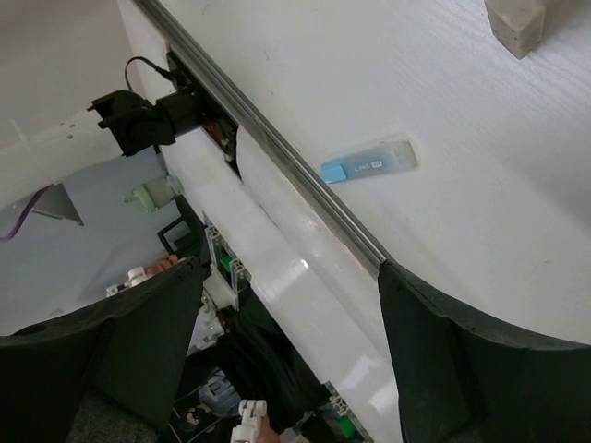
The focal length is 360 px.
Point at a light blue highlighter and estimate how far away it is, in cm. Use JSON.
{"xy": [369, 161], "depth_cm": 30.4}
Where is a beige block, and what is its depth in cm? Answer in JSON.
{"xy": [520, 20], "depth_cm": 13.5}
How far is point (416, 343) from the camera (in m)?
0.099
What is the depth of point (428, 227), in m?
0.306
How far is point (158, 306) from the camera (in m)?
0.104
